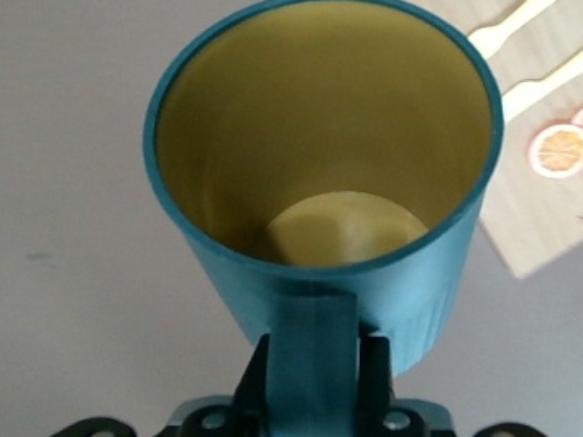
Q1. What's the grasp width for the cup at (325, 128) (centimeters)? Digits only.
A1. 6.9

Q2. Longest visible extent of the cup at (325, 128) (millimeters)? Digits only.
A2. 102

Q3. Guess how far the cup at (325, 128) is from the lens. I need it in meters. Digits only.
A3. 0.196

